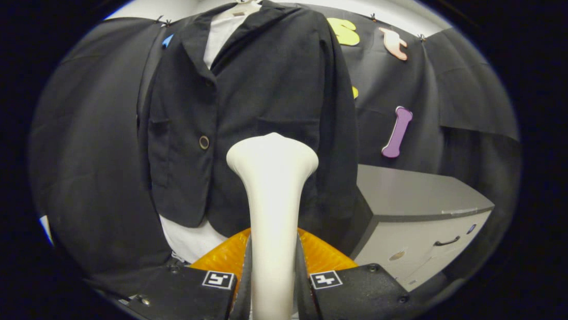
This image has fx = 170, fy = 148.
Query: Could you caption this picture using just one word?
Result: Clothing
Query: which is deeper the spot at (272, 202) or the white shirt hem at (189, 241)
Result: The white shirt hem
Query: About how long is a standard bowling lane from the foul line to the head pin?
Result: It is about 18.3 metres, or 60 feet, long.
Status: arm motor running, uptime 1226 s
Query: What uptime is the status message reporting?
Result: 1226 s
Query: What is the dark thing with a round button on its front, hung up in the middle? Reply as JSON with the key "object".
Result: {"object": "jacket"}
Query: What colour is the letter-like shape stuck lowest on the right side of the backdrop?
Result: Purple
